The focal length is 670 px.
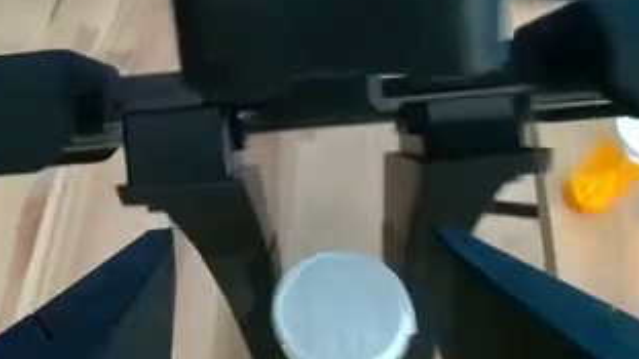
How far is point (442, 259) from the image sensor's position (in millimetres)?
102

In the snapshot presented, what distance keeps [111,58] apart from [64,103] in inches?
16.04

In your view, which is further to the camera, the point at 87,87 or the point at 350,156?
the point at 350,156

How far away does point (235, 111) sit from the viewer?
150 millimetres

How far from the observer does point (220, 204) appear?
154mm

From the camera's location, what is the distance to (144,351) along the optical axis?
0.083 metres

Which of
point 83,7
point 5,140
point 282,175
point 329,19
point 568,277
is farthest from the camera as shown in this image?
point 83,7

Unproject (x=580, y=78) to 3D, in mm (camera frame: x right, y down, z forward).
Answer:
(64, -25, 170)

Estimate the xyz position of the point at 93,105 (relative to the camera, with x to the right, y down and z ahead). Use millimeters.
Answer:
(-53, -17, 150)

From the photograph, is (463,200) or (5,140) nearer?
(5,140)

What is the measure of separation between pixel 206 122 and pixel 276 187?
34.3 cm

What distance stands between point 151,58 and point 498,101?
416mm

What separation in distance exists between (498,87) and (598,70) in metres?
0.023

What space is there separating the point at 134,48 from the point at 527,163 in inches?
16.94

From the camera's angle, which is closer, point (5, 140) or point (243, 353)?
point (5, 140)

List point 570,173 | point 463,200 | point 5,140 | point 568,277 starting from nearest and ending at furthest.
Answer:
point 5,140 < point 463,200 < point 568,277 < point 570,173

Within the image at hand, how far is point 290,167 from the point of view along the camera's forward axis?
19.64 inches

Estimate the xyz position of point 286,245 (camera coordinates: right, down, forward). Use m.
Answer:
(-0.024, 0.045, 0.469)

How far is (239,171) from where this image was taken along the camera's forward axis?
0.499ft

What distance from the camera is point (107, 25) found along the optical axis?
54.1 cm

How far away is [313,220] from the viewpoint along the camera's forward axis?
1.576 feet

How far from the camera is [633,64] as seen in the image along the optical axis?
0.519 ft

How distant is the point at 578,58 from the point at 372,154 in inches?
13.57
